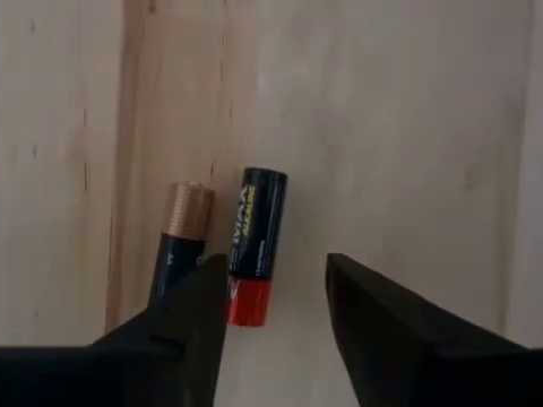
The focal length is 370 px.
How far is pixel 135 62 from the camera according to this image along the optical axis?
12.0 centimetres

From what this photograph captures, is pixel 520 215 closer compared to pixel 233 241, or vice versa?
pixel 233 241

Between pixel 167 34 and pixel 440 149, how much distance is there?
101mm

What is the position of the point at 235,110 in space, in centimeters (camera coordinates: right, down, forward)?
(-1.2, -3.2, 12.4)

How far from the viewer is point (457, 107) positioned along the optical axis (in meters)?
0.132

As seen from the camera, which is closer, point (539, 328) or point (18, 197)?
point (18, 197)

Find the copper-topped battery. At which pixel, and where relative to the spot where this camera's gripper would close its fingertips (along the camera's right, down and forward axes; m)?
[167,271], offset (-0.033, 0.001, 0.001)

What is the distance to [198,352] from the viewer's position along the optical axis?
67 mm

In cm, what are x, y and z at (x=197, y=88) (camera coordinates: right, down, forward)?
(-2.5, -3.9, 12.2)

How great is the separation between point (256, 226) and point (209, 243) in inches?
0.78

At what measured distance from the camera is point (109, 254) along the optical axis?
0.120 meters

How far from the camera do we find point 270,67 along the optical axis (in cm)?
12.5

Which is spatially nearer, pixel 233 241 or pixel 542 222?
pixel 233 241

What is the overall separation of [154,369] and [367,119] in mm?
109

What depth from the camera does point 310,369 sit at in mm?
129

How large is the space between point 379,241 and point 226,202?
5.5cm

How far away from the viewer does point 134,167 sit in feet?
0.395

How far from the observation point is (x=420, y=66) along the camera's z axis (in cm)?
13.1
